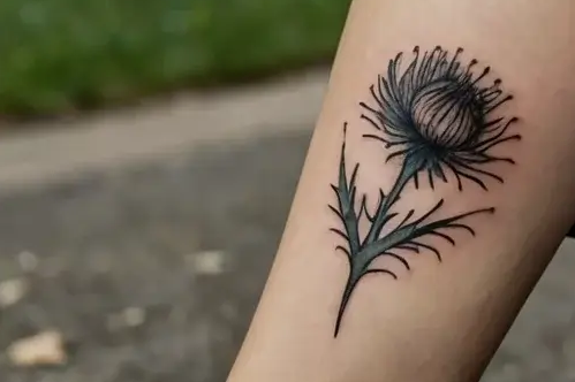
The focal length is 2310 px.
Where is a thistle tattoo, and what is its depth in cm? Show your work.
Pixel: (428, 147)
Edge pixels: (335, 331), (469, 62)
Size in the image = sqrt((469 - 335)^2 + (331 - 62)^2) = 301 px
True size ≈ 11.2 cm
Distance from the camera = focal length * true size / size in the image = 2310 * 11.2 / 301 = 86.0 cm
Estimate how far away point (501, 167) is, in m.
0.86
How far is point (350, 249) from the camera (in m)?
0.86
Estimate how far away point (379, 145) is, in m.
0.87
